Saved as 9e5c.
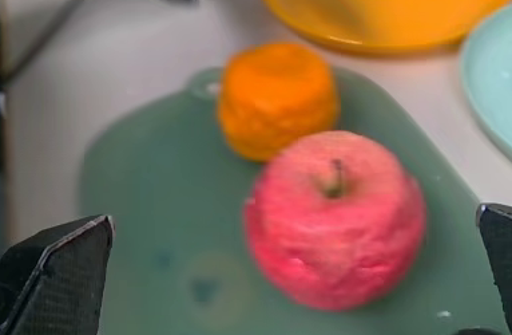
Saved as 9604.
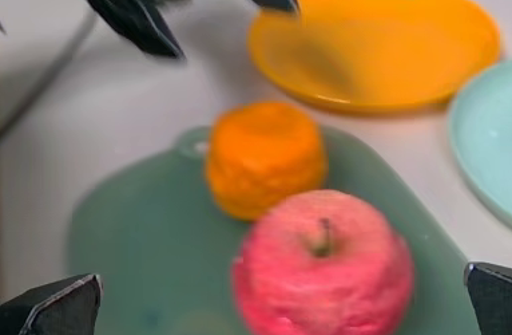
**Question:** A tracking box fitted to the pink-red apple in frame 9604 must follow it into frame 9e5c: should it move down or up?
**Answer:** Up

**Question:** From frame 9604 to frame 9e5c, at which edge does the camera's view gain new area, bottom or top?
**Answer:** Bottom

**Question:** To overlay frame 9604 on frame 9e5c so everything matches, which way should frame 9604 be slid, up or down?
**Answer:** Up

